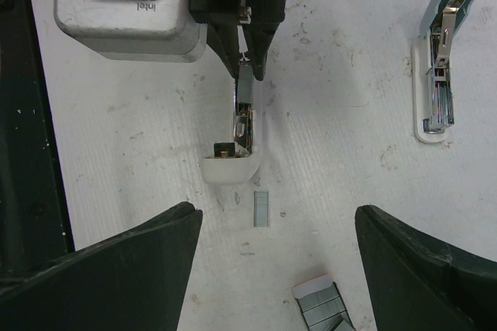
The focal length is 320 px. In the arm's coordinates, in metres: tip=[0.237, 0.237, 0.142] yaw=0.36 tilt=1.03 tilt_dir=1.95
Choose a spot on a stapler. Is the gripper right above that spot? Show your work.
Stapler: pixel (452, 17)
Spot straight below the gripper: (282, 216)
Offset right in the picture ≈ 0.143 m
Offset up in the picture ≈ 0.164 m
Picture right, in the arm's axes = (cos(yaw), sin(yaw)) = (cos(0.36), sin(0.36)) = (0.936, 0.352)
Picture up, in the arm's axes = (-sin(yaw), cos(yaw)) = (-0.352, 0.936)
Move = offset right × picture right + offset up × picture up = 0.143 × (0.936, 0.352) + 0.164 × (-0.352, 0.936) = (0.076, 0.204) m
New position = tip + move = (0.237, 0.237) + (0.076, 0.204) = (0.313, 0.441) m
Distance to move = √(0.076² + 0.204²) = 0.218 m
Lined up (within 0.02 m)? 0.218 ≥ 0.02, so no
